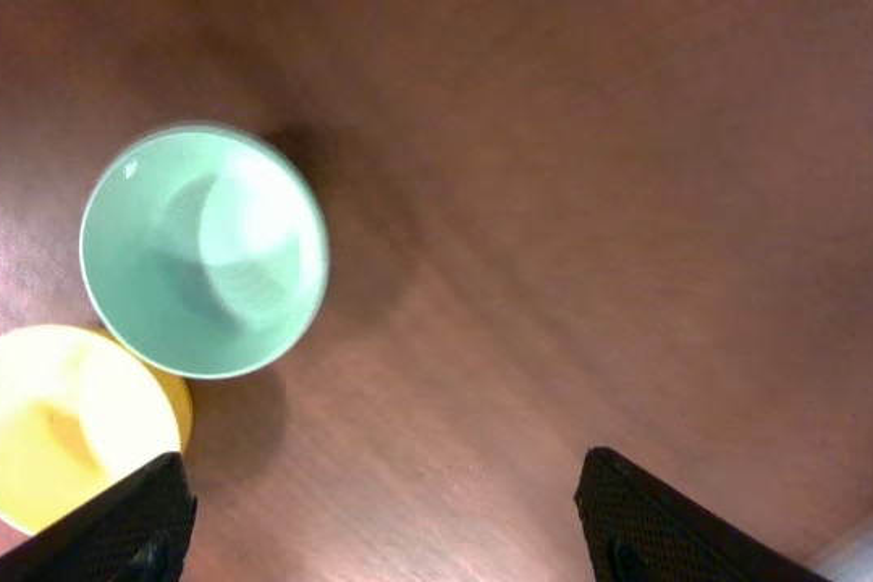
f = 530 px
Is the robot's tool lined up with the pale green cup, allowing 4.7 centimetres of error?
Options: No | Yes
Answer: No
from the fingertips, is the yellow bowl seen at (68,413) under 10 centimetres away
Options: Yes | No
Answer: No
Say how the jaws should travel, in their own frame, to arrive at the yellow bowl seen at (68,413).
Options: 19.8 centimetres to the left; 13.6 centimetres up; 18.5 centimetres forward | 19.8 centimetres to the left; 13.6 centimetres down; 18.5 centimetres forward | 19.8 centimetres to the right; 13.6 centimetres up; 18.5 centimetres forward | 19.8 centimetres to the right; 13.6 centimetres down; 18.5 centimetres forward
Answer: 19.8 centimetres to the left; 13.6 centimetres down; 18.5 centimetres forward
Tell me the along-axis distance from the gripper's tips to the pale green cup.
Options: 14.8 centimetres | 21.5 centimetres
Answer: 21.5 centimetres
